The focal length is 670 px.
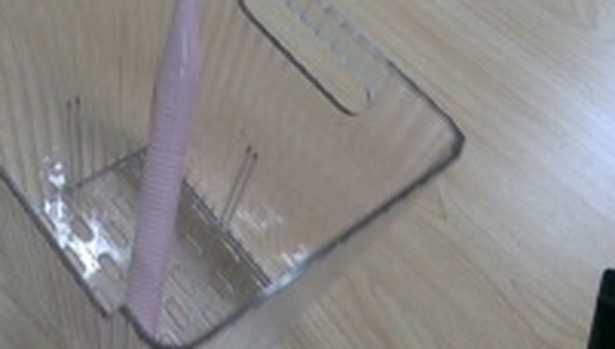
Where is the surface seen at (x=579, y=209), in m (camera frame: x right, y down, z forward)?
(0.122, 0.017, 0.328)

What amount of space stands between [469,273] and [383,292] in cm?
4.0

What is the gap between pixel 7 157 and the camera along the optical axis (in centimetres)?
21.3

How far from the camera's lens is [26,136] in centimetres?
21.4

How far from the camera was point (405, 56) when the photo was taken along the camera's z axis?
0.35 m

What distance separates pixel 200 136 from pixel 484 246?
5.30 inches

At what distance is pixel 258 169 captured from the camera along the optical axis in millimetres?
234

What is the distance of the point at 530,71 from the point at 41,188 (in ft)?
0.84

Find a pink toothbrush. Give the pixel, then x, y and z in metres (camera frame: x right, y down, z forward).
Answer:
(166, 114), at (-0.043, -0.018, 0.203)

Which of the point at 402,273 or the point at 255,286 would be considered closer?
the point at 255,286

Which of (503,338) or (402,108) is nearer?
(402,108)

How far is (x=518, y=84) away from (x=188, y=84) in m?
0.21

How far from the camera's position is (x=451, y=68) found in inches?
14.12

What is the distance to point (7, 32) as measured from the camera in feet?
0.59

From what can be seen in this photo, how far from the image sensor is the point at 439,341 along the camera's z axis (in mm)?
269

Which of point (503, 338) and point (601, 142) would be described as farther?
point (601, 142)

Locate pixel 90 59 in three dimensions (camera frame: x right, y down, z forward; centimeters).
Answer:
(-7.1, -3.8, 21.5)

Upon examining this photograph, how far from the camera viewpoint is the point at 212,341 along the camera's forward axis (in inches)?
5.41
